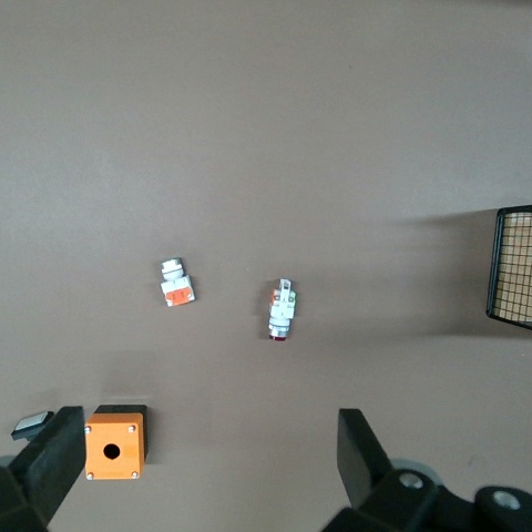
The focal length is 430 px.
the orange box seen at <115, 431> offset from gripper (L/R) (centimeters; count right as positive) = -15.1
forward fingertip travel left to the orange box seen at <115, 431> (centimeters) = 38.1
